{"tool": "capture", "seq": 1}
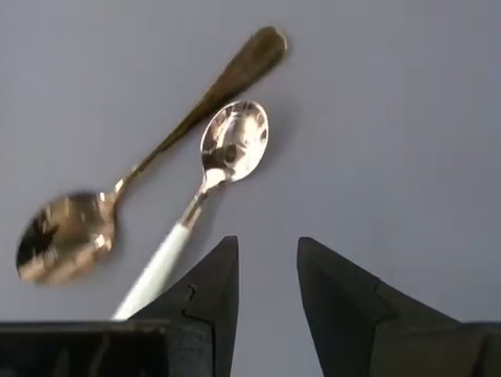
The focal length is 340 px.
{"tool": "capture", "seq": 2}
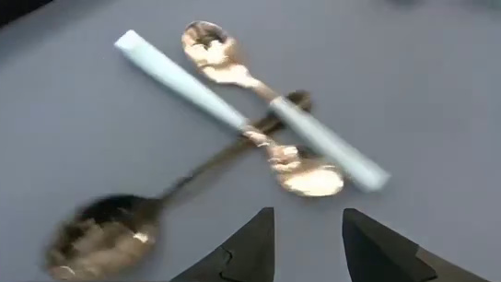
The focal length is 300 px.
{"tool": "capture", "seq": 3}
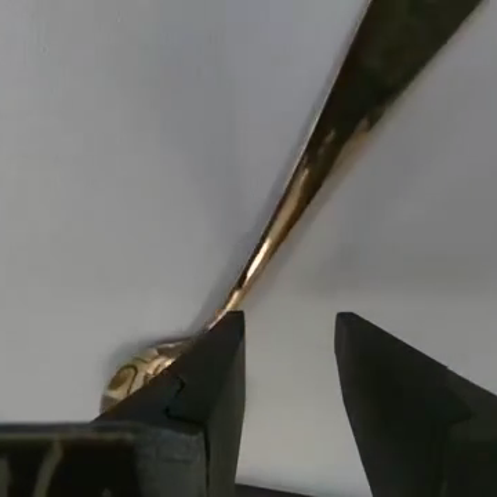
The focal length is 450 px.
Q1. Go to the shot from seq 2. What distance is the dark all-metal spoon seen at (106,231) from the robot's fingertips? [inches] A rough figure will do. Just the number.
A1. 4

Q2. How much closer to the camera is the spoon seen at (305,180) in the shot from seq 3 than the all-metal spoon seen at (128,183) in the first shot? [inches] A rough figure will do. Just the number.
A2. 3

